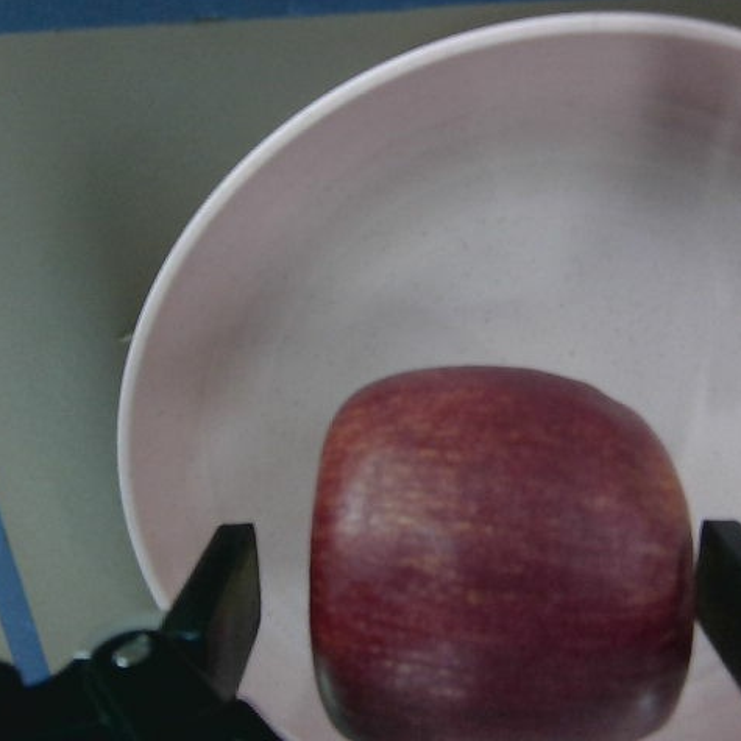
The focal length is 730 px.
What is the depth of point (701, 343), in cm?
17.2
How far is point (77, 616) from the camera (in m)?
0.209
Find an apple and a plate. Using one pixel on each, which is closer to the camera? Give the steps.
Apple: pixel (499, 553), depth ≈ 11.3 cm
Plate: pixel (535, 195), depth ≈ 15.7 cm
Compare the depths: 11.3 < 15.7
Answer: apple
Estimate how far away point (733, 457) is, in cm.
18.5
